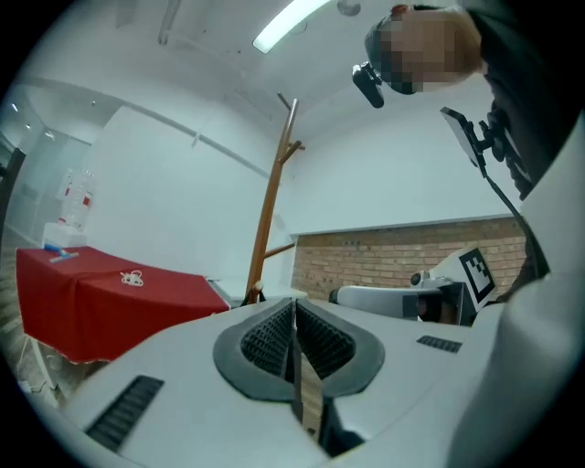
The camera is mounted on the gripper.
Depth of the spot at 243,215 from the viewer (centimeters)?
Roughly 155.2 centimeters.
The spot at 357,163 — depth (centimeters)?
137.5 centimeters.
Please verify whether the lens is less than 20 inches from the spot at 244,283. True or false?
false
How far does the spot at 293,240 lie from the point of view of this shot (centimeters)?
I'd estimate 192.8 centimeters.
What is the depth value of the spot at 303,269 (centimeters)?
It's roughly 173.4 centimeters from the lens.
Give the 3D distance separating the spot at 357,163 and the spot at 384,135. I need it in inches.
17.9 inches
